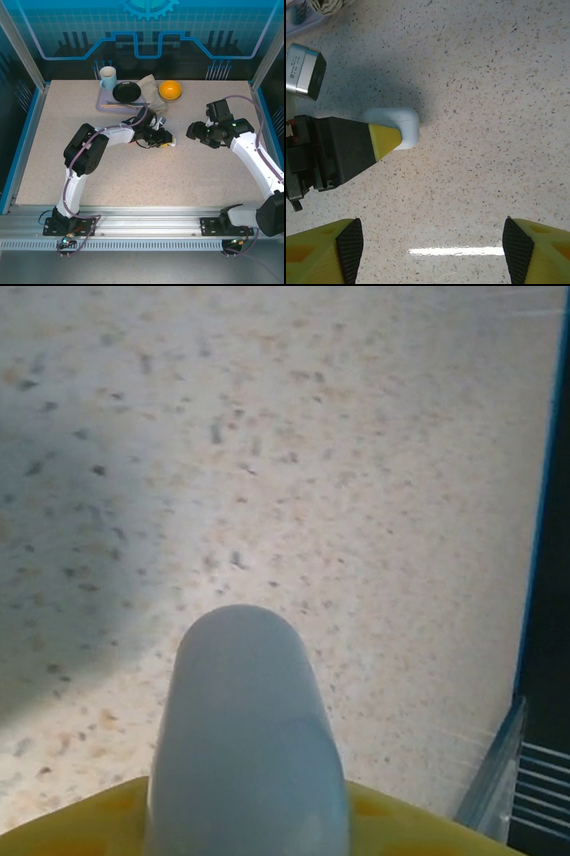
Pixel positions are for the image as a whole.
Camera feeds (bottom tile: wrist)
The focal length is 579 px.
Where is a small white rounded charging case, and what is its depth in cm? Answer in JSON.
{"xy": [243, 761], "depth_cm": 6.3}
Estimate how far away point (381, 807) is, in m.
0.076
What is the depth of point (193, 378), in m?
0.122
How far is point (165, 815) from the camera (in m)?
0.063
